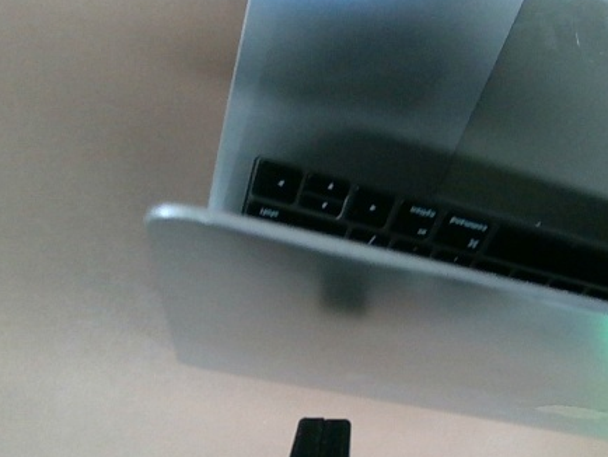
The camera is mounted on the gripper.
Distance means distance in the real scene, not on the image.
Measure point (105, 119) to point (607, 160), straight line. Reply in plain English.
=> It's about 19.0 centimetres.
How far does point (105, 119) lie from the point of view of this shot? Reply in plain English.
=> Somewhere near 20.7 centimetres.
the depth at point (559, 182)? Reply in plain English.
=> About 20.6 centimetres.
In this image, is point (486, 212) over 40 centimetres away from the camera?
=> no
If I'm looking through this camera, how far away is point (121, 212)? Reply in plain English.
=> About 22.9 centimetres from the camera.
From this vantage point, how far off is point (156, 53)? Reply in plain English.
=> Maybe 19.3 centimetres.
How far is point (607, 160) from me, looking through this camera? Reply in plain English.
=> Looks like 20.0 centimetres.
